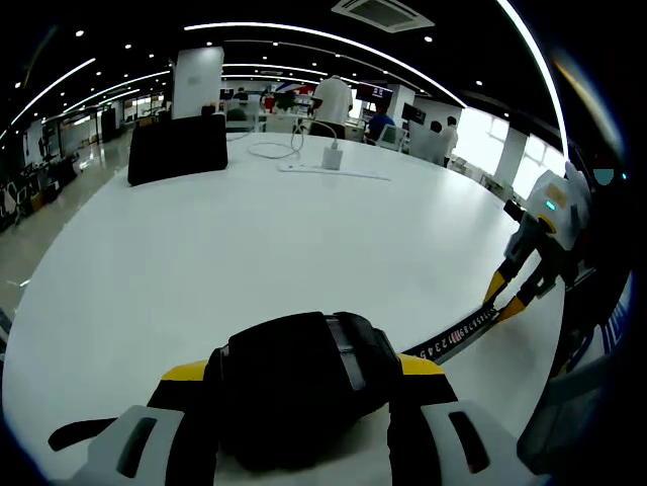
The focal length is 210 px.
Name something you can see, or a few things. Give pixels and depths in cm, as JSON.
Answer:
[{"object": "case", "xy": [303, 390], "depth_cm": 5.3}]

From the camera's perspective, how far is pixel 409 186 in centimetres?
53.8

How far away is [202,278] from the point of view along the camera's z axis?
184 millimetres

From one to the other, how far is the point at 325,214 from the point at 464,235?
303 mm

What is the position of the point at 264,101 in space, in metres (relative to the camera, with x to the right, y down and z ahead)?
(-0.838, -2.770, 3.076)

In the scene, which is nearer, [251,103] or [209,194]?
[209,194]

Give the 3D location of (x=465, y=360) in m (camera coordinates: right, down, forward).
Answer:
(0.149, 0.101, 0.149)

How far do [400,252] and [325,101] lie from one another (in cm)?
308.7

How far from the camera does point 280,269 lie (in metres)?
0.211

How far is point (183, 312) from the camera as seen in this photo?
15.3 centimetres

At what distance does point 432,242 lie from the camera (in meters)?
0.307

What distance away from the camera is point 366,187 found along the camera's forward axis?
0.446 m

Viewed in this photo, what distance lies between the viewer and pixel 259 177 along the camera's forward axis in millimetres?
395

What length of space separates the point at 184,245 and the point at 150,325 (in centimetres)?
10.7

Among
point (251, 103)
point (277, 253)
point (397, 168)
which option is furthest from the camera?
point (251, 103)

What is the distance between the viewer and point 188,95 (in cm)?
366.1

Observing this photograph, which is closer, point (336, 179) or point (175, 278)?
point (175, 278)

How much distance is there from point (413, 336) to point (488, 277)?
0.221m
